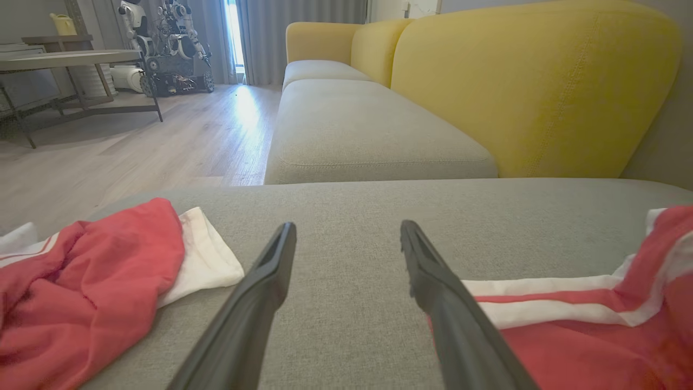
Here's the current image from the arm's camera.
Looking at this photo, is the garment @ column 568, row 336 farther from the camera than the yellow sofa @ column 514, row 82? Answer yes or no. no
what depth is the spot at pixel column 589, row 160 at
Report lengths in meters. approx. 0.61 m
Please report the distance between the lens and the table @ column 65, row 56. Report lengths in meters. approx. 1.39 m
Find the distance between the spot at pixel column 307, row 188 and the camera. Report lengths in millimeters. approx. 398 mm
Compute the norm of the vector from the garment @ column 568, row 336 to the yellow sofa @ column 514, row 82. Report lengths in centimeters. approx. 67 cm
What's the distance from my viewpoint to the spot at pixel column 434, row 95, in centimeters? approx. 103 cm
